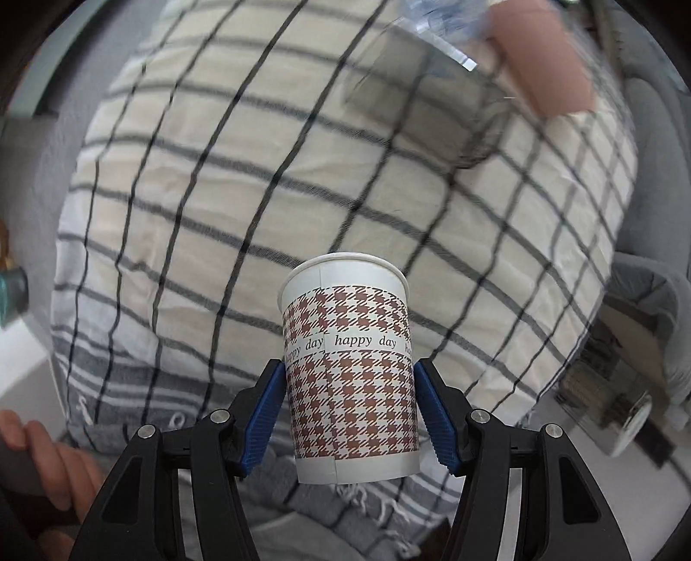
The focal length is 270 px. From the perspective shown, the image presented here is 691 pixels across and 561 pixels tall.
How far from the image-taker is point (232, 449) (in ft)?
0.209

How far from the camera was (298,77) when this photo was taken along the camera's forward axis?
14.0 centimetres

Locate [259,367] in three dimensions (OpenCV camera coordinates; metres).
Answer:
(-0.074, 0.058, 0.206)

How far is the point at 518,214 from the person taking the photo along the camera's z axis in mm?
180

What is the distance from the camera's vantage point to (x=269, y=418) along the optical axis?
9.0cm

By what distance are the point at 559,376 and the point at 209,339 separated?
1.237ft

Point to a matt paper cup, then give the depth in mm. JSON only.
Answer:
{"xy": [350, 367], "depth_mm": 94}

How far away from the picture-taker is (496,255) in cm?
18.9

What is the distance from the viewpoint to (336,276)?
112 millimetres

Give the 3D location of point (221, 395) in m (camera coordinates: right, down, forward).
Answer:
(-0.119, 0.092, 0.215)

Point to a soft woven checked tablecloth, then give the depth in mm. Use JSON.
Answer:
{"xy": [259, 181], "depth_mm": 164}

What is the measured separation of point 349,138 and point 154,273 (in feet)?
0.602

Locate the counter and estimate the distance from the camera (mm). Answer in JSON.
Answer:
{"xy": [216, 194], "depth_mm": 164}

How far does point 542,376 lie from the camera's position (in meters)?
0.234

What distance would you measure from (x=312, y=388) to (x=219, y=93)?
0.210 m

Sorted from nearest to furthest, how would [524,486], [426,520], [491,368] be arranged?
1. [524,486]
2. [491,368]
3. [426,520]

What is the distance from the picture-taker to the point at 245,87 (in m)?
0.139

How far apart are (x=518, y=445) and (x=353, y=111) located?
20.4 centimetres

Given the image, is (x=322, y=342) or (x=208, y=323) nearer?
(x=322, y=342)

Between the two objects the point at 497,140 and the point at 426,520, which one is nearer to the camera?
the point at 497,140
